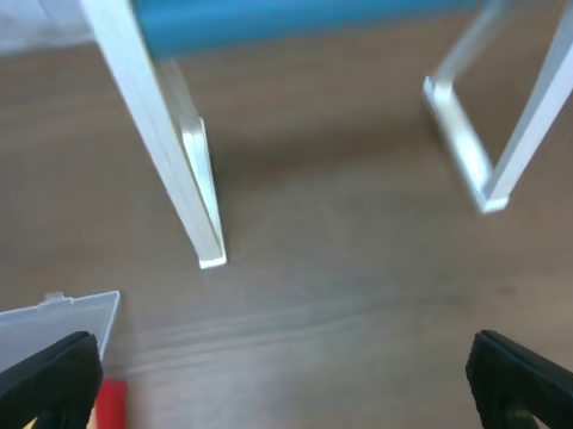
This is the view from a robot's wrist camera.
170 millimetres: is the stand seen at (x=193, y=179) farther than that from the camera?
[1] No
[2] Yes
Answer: [2] Yes
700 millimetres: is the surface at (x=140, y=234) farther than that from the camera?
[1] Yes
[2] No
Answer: [2] No
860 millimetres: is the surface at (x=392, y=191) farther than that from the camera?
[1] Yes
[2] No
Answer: [2] No
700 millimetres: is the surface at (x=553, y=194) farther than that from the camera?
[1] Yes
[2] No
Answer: [2] No
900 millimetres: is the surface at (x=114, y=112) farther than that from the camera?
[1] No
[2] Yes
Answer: [1] No
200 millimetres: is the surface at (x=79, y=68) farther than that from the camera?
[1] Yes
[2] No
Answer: [1] Yes
